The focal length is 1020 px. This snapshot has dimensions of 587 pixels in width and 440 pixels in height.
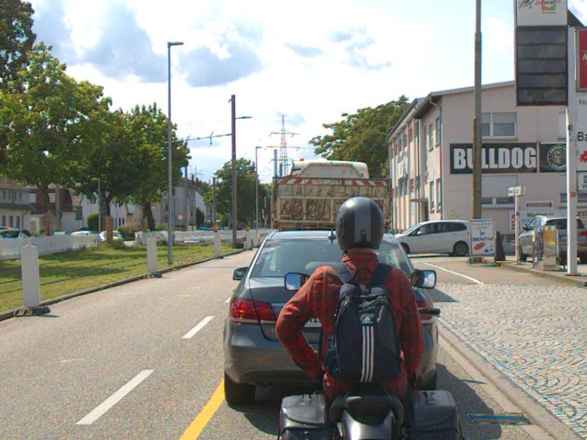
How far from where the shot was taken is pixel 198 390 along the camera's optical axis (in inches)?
379

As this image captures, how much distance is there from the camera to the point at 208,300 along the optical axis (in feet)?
68.2

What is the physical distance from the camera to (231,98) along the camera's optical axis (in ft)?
231

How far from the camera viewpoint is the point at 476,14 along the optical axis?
120 feet

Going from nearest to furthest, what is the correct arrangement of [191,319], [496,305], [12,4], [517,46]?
[191,319] < [496,305] < [517,46] < [12,4]

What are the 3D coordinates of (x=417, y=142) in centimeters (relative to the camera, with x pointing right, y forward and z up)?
(773, 6307, 463)

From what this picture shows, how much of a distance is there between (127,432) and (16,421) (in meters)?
1.24

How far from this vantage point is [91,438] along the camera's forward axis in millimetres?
7389

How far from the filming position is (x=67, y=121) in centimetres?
5783

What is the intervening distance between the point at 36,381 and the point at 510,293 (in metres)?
12.7

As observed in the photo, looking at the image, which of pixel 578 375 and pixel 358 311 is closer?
pixel 358 311

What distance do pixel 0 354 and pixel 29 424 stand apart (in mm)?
5129

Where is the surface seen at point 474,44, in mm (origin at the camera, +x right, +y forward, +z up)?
(6578, 36566, 6061)

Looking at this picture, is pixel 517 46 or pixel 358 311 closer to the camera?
pixel 358 311

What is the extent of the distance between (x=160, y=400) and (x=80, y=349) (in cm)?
421

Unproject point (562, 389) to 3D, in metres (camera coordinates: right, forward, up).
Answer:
(2.51, 9.32, -1.50)

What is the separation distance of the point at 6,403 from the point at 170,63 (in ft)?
111

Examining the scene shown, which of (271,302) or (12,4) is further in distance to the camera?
(12,4)

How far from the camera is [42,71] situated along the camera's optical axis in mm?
58573

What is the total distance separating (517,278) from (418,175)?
3757 centimetres

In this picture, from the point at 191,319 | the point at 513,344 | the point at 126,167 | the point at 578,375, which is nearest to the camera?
the point at 578,375

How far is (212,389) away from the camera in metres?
9.82

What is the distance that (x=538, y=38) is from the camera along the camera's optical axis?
2531 cm
